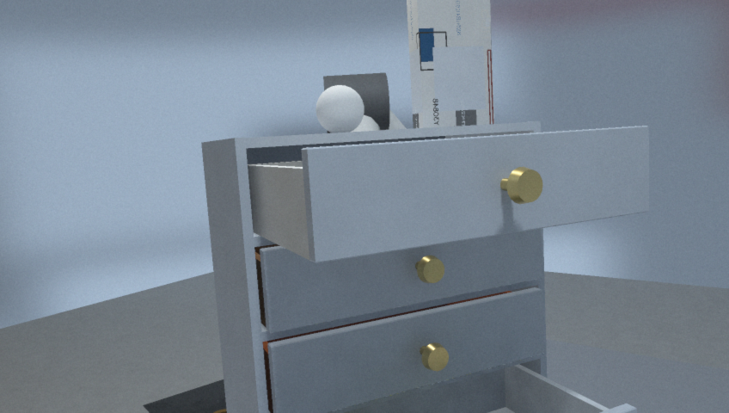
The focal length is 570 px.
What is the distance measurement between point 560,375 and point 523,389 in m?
0.398

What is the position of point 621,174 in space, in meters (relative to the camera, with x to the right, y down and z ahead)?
(0.221, -0.028, 0.488)

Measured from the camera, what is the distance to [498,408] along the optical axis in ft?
2.326

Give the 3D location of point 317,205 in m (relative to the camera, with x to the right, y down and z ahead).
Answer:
(-0.031, -0.001, 0.374)

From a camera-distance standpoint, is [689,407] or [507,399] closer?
[507,399]

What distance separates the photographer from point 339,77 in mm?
1064

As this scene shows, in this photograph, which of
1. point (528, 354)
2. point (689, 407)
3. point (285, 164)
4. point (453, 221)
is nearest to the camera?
point (453, 221)

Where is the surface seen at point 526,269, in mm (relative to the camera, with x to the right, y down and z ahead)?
(181, 70, 632)

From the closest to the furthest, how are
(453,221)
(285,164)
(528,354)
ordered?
(453,221) < (285,164) < (528,354)

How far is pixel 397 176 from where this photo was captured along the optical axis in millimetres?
397

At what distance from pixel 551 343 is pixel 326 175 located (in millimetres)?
960

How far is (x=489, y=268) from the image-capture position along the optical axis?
2.003 feet

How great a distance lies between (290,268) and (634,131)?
32.5 centimetres

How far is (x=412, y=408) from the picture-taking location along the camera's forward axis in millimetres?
655

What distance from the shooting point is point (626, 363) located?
1063mm

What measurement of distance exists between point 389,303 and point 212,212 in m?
0.230

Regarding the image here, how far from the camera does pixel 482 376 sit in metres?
0.695

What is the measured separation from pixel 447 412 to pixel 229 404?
10.19 inches

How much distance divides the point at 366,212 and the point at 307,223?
0.041 m

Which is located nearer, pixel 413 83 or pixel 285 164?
pixel 285 164

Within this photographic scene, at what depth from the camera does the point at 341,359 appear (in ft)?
1.788

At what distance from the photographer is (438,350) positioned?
55.7cm

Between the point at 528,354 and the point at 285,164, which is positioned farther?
the point at 528,354
